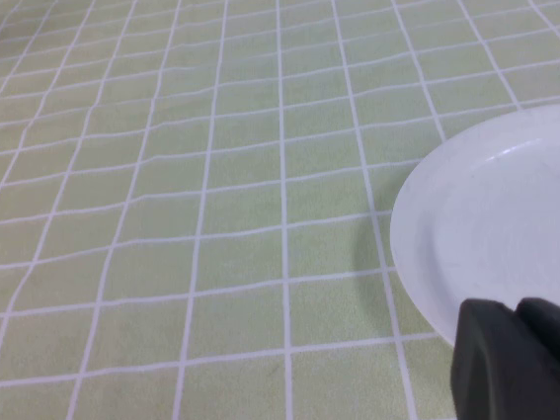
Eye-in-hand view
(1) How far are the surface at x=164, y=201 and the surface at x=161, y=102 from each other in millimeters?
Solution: Estimated: 117 mm.
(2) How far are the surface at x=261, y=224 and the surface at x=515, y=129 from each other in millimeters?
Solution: Estimated: 145 mm.
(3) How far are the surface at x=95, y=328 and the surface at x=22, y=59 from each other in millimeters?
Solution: Estimated: 349 mm.
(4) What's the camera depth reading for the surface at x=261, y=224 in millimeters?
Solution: Approximately 327 mm.
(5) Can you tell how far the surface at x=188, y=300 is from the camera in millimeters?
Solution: It's 295 mm away.
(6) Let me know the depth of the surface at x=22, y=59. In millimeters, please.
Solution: 545 mm or so.
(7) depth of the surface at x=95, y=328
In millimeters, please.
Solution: It's roughly 292 mm from the lens.
